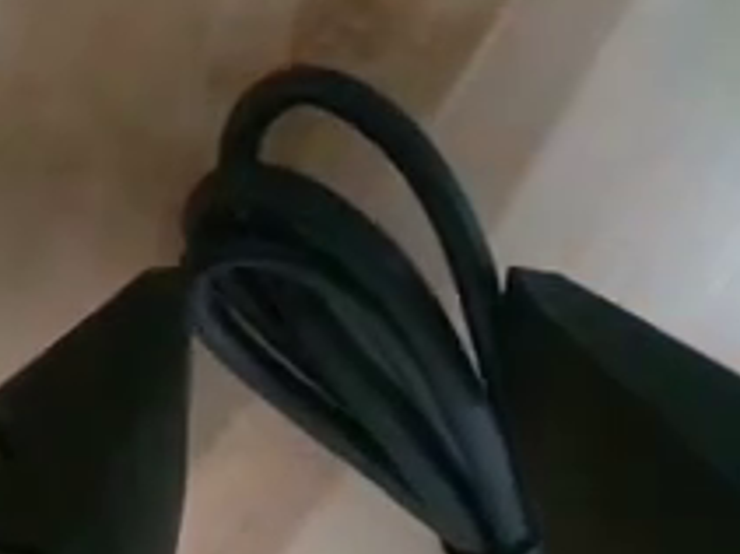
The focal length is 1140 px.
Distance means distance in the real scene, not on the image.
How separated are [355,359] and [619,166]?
0.037 meters

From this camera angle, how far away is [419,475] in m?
0.121

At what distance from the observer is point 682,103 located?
127 millimetres

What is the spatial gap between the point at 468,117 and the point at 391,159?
11mm

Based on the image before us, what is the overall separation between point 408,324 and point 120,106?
35 millimetres

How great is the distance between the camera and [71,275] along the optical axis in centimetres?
11.3

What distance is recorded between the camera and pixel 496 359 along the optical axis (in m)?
0.112

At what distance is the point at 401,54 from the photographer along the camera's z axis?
0.114 metres

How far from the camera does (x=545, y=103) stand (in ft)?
0.398

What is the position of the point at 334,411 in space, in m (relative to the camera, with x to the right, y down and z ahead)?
(-0.004, 0.013, 0.118)

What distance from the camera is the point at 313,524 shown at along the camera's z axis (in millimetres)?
131

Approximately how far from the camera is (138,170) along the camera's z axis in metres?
0.111

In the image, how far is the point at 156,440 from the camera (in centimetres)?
8.4

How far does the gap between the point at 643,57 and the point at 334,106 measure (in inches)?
1.39

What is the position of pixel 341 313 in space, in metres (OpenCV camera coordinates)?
(-0.003, 0.003, 0.112)

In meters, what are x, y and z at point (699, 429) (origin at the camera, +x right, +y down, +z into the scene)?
(0.021, 0.009, 0.077)

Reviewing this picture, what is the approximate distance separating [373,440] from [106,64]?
46 millimetres

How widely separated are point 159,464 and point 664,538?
0.036 metres
